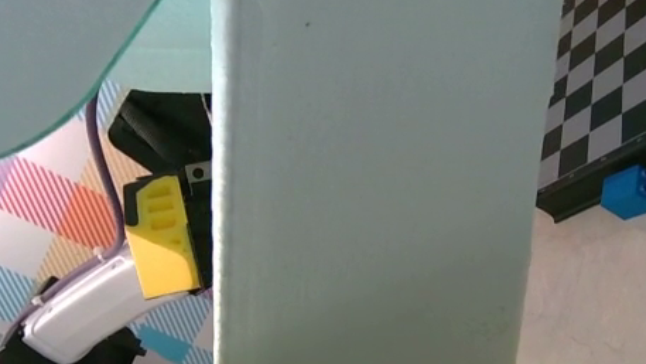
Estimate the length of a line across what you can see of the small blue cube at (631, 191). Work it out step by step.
Real size: about 4.1 cm
Edges: (624, 170), (639, 213)
Size in pixels = sqrt((639 - 624)^2 + (213 - 170)^2) = 46 px
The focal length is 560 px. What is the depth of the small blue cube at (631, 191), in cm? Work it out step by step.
Distance = focal length * real size / size in pixels = 560 * 4.1 / 46 = 49.9 cm
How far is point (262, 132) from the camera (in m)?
0.067
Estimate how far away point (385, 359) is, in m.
0.074
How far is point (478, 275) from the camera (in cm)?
7.3
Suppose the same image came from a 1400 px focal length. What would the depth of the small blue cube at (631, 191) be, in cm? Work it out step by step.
Distance = focal length * real size / size in pixels = 1400 * 4.1 / 46 = 124.8 cm
